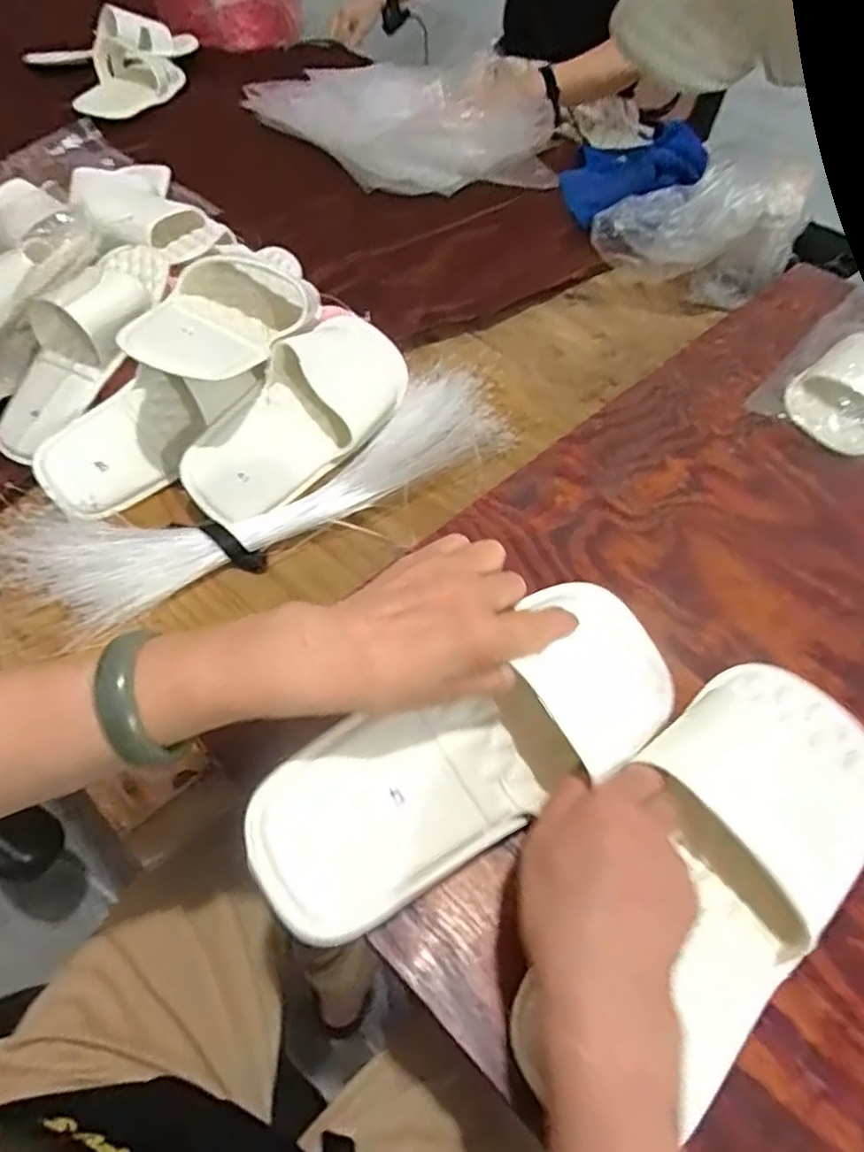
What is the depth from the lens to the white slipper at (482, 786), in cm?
35.4
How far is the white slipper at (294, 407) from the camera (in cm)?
59.9
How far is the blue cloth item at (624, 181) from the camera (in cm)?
101.0
